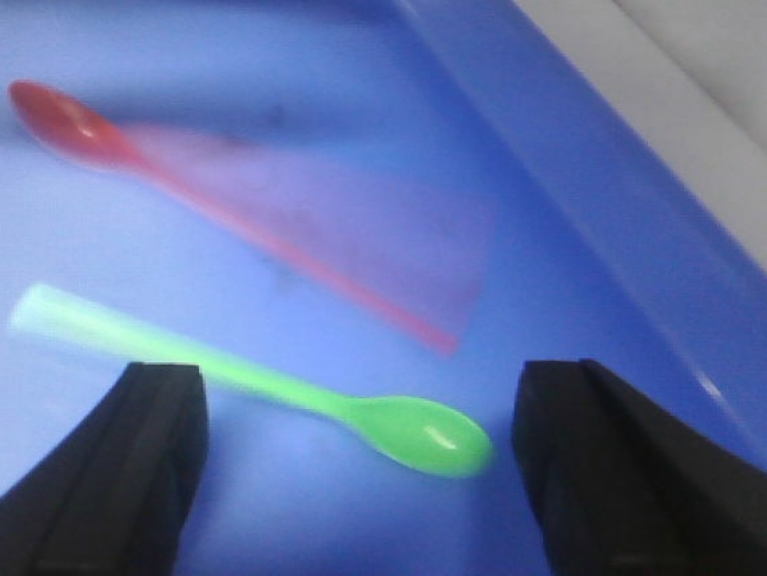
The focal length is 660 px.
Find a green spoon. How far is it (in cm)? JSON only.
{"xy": [424, 435], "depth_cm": 16.3}
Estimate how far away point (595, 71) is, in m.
0.261
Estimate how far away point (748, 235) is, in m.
0.227
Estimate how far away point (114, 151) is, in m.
0.195
